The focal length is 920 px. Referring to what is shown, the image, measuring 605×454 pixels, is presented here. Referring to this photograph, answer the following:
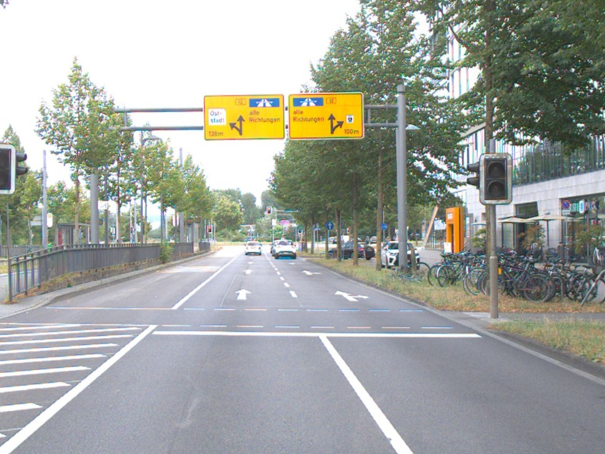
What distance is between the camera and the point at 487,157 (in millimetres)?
18691

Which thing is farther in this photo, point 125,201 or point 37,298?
point 125,201

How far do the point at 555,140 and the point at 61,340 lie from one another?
1367cm

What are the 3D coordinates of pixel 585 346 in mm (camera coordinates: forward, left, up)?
(12337, -3770, -1520)

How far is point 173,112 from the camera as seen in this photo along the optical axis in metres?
36.6

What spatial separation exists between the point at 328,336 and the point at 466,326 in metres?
3.29

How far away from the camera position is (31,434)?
23.5 ft

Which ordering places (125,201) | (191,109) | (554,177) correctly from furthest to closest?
(554,177) → (125,201) → (191,109)

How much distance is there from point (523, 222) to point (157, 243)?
2836cm

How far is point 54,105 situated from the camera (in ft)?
103

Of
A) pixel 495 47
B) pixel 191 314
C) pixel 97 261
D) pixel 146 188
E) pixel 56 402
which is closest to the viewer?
pixel 56 402

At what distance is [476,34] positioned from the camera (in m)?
21.5

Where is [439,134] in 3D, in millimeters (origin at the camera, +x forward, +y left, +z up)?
(42483, -6312, 4063)

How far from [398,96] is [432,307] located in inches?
672

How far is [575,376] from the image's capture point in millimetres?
10915

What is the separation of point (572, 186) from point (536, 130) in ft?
108

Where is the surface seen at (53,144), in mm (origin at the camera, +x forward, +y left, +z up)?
(31431, 8608, 2729)

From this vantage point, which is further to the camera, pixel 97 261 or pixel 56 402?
pixel 97 261

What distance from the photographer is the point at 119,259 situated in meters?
37.5

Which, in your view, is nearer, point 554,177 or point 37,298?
point 37,298

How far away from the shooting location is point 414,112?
40.1 m

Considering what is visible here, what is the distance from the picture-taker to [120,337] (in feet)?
47.0

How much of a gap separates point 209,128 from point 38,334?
73.5 ft
